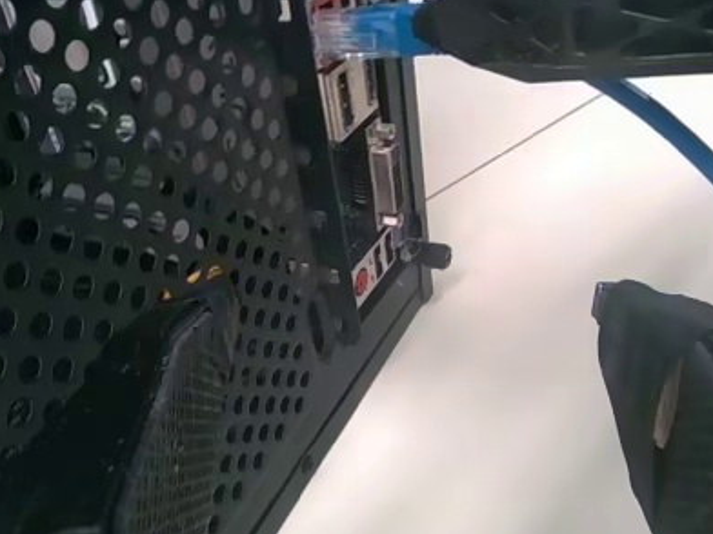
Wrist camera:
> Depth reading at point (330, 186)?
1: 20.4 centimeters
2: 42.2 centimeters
1
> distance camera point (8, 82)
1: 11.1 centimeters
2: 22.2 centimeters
1
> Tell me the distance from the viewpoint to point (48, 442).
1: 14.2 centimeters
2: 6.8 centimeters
2
